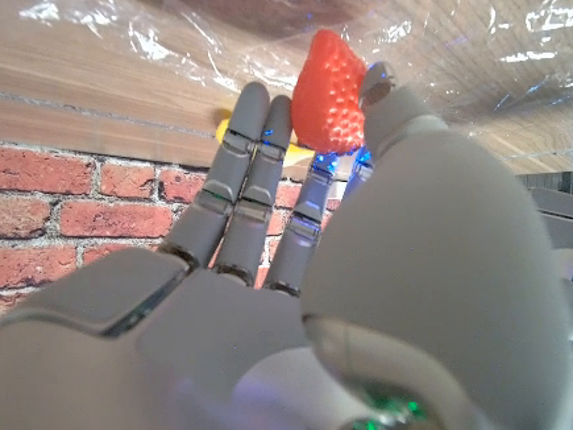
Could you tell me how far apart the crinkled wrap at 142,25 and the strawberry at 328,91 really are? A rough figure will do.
107 millimeters
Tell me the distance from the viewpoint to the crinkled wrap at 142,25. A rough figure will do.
158 millimeters
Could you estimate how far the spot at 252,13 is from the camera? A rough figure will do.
143 millimeters
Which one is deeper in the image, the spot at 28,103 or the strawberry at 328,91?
the spot at 28,103
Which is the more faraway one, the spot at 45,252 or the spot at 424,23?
the spot at 45,252
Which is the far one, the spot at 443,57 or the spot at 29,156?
the spot at 29,156
